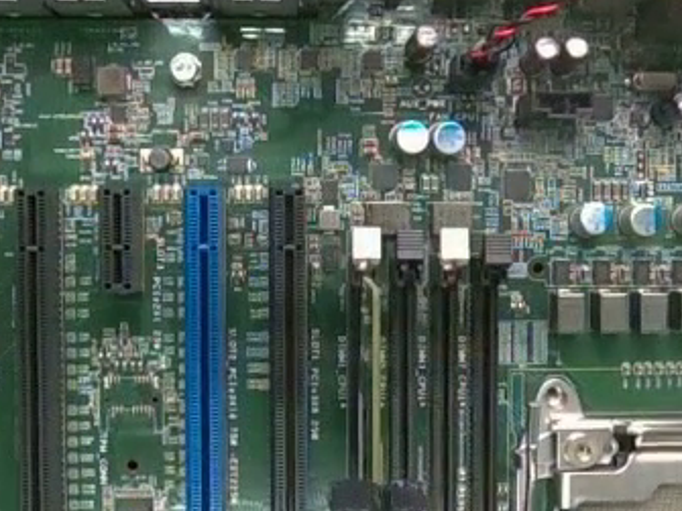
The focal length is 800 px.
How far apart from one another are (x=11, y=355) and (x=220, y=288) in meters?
0.057

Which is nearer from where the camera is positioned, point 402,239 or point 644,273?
point 402,239

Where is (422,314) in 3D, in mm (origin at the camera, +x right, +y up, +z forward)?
(20, -15, 202)

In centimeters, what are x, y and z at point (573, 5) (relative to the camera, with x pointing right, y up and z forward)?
(5.8, 6.3, 20.0)

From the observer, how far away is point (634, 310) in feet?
0.667

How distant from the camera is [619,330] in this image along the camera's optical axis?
0.657 ft

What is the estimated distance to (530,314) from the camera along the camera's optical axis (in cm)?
20.6

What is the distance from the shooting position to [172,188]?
201 millimetres

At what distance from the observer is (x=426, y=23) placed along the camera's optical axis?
0.201 metres

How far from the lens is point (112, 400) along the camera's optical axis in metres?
0.203

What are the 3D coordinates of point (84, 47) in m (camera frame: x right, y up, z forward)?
(-0.064, 0.052, 0.199)

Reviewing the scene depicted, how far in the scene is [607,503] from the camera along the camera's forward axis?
205mm

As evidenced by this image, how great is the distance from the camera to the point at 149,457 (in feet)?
0.668

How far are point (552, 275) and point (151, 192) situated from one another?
104 millimetres

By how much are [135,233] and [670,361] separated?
0.459 feet

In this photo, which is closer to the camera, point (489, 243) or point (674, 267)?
point (489, 243)

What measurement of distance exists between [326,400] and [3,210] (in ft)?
0.311

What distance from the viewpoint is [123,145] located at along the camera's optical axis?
20.0 cm

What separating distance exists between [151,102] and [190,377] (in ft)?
0.227

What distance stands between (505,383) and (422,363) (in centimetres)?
2.2
